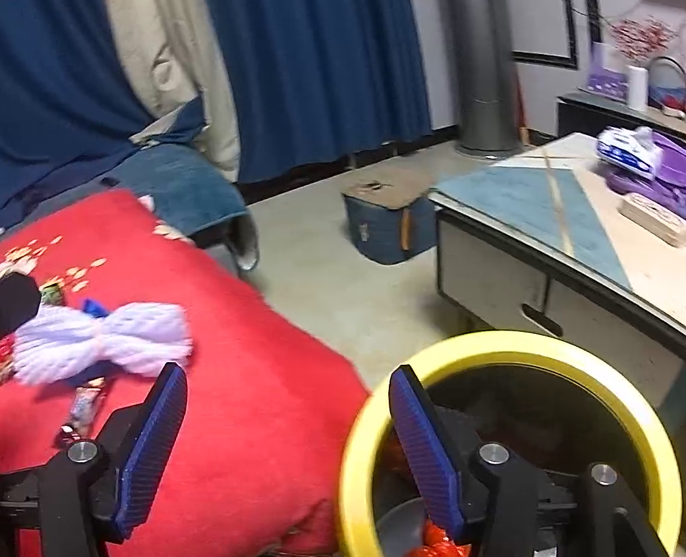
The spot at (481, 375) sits thirteen inches from the camera.
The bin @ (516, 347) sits thirteen inches from the camera.
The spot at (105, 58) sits fifty-one inches from the camera.
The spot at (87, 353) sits ten inches from the camera.
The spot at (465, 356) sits twelve inches from the camera.
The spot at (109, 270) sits sixteen inches from the camera.
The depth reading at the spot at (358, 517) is eight inches.
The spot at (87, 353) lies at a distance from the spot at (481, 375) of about twelve inches.
